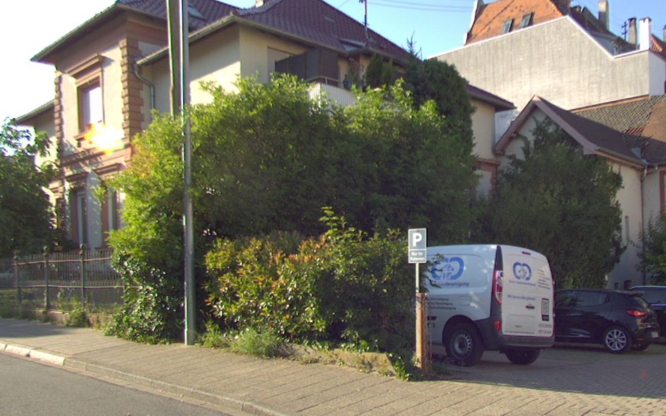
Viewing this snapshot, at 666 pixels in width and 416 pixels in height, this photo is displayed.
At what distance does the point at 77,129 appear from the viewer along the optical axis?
21.9 m

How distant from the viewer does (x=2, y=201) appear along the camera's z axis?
67.4 ft

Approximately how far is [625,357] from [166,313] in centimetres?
911

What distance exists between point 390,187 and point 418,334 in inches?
195

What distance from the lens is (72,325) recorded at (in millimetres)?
13665

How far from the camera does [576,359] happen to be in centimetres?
1124

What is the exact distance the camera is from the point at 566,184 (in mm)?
20230

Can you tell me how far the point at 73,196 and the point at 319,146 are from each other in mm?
14316

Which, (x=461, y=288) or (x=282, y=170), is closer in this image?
(x=461, y=288)

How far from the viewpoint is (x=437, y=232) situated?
1304 centimetres

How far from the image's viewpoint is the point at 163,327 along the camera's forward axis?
10687 mm

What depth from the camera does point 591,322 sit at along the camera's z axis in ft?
42.7

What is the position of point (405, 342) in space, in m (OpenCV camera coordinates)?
(0.93, 1.68, 7.60)

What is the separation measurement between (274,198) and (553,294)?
4.98 metres

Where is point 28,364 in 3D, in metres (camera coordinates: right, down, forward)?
(-4.90, 2.48, 10.14)

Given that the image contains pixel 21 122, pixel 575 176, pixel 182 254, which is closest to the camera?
pixel 182 254

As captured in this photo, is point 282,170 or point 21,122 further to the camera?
point 21,122

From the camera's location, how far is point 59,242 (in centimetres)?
2197

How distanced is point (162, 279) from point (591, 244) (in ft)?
47.7

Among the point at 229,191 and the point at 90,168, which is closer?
the point at 229,191

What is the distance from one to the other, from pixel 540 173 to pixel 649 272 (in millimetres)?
10274

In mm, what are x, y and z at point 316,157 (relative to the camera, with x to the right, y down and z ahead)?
(-276, -917, 11566)

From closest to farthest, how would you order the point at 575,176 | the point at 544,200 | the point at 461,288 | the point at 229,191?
the point at 461,288 < the point at 229,191 < the point at 544,200 < the point at 575,176
